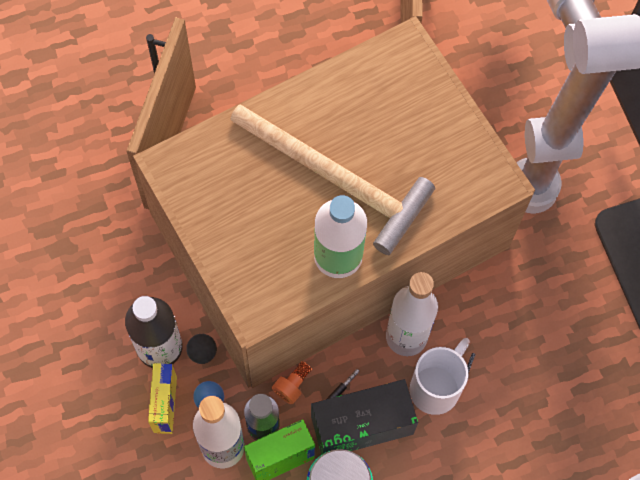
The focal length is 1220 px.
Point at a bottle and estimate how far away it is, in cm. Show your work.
Location: (261, 416)
Edges: (246, 422), (277, 407)
Span in the image = √((277 − 246)² + (422 − 407)²) = 34 px
Physical span ≈ 4.6 cm
Depth = focal length × physical span ÷ span in the image = 1220 × 4.6 ÷ 34 = 165.1 cm
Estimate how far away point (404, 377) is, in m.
1.73
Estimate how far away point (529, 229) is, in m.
1.81
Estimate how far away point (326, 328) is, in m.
1.65
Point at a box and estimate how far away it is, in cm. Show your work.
Location: (280, 451)
Edges: (249, 466), (310, 438)
Span in the image = √((310 − 249)² + (466 − 438)²) = 67 px
Physical span ≈ 8.7 cm
Depth = focal length × physical span ÷ span in the image = 1220 × 8.7 ÷ 67 = 158.4 cm
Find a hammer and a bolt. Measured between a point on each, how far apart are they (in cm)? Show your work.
Hammer: at (344, 179), depth ≈ 158.8 cm
Bolt: at (291, 383), depth ≈ 168.3 cm
Gap in the image plane ≈ 28.5 cm
Depth gap = 168.3 − 158.8 = 9.5 cm
Total distance = √(gap in the image plane² + depth gap²) = √(28.5² + 9.5²) = 30.0 cm
